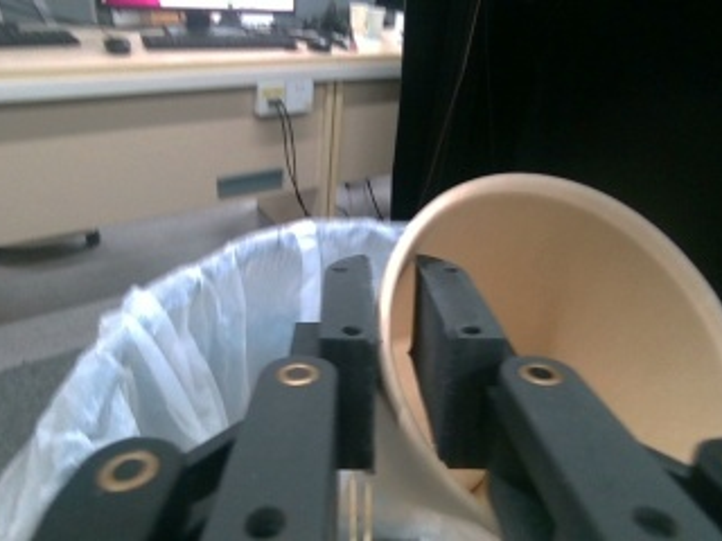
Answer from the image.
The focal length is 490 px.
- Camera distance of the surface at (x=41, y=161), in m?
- 1.16 m
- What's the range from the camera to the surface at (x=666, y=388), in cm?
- 14 cm
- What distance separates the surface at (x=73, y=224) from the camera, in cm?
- 128 cm
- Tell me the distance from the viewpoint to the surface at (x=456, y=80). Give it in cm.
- 129 cm
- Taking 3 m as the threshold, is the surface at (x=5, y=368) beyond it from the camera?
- no
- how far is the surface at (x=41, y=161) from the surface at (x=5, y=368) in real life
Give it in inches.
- 23 in
